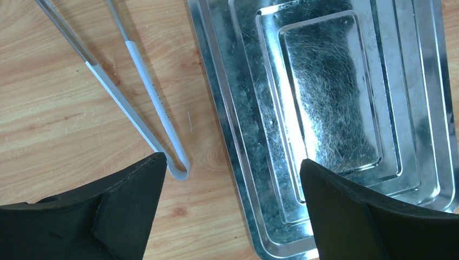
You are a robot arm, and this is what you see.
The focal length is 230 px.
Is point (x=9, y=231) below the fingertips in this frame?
yes
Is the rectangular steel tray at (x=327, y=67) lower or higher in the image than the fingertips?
higher
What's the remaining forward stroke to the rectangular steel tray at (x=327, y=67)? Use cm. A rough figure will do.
about 14 cm
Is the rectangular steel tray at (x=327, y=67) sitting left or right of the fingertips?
right
